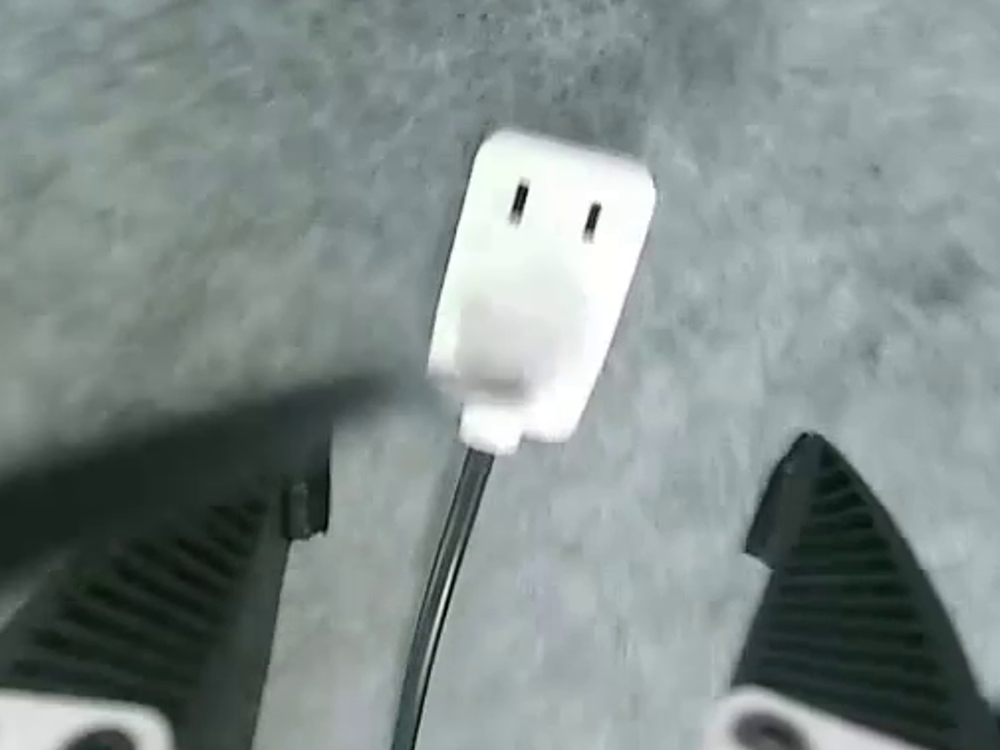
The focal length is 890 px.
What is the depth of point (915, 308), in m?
0.176
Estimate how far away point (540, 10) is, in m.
0.157
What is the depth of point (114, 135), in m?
0.163
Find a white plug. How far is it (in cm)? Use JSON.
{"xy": [558, 213], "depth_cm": 14.6}
